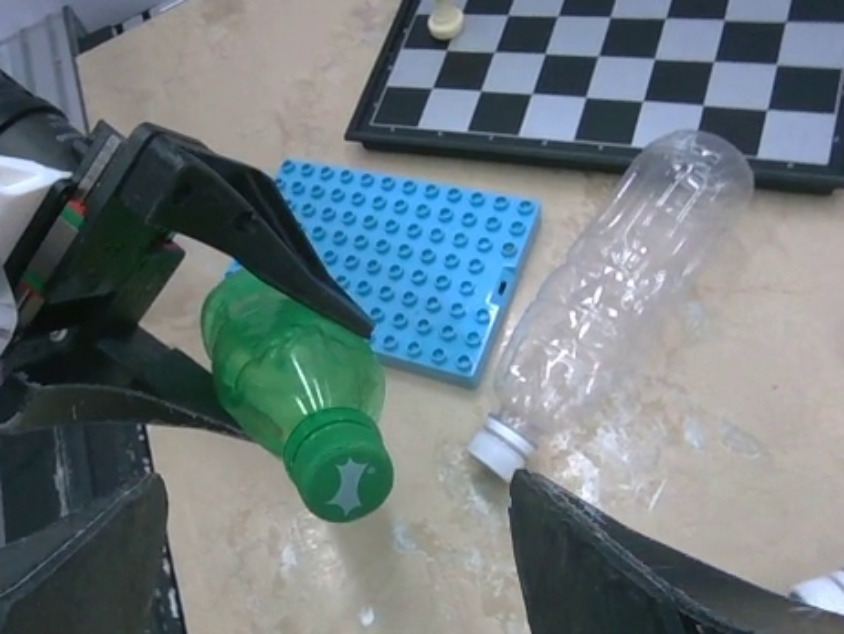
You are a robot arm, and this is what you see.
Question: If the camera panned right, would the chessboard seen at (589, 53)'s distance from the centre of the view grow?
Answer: no

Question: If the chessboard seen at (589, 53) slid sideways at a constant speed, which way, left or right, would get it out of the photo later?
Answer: left

